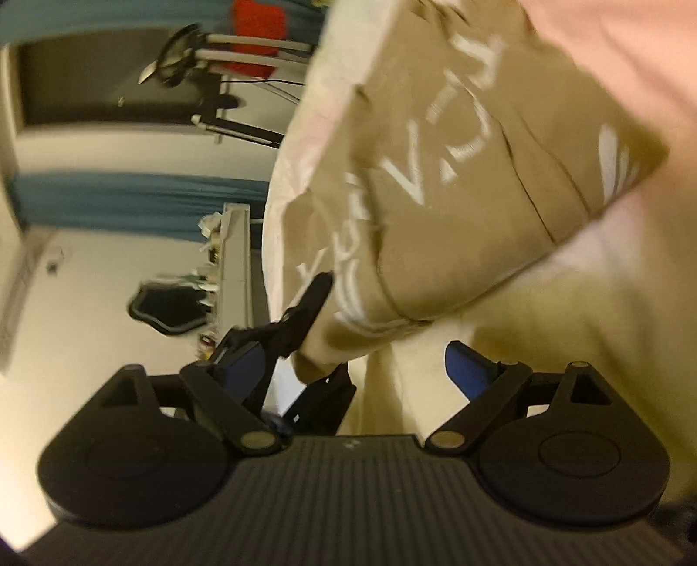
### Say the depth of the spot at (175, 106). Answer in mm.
I'd say 1491 mm.

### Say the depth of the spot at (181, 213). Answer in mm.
I'd say 1818 mm.

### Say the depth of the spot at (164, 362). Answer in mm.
I'd say 1449 mm.

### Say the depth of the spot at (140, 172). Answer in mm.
I'd say 1607 mm.

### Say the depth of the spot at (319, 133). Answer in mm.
I'd say 433 mm.

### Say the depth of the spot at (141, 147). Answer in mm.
I'd say 1498 mm.

